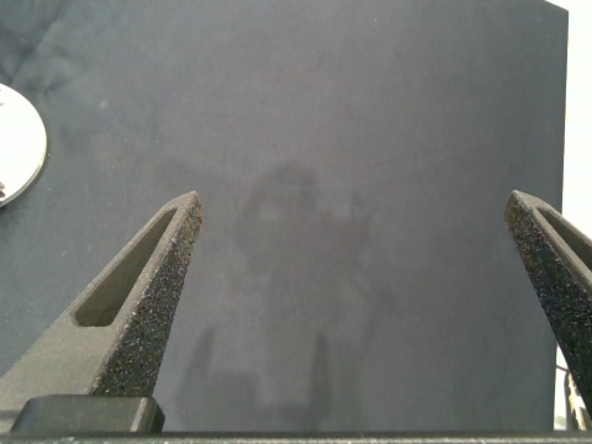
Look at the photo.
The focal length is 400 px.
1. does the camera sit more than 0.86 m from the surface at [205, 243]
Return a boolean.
False
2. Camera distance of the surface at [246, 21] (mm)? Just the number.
469
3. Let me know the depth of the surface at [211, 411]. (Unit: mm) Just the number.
341
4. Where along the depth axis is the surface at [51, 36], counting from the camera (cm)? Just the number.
42.0
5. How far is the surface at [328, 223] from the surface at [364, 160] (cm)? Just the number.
8.6
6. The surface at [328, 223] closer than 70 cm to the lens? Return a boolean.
True
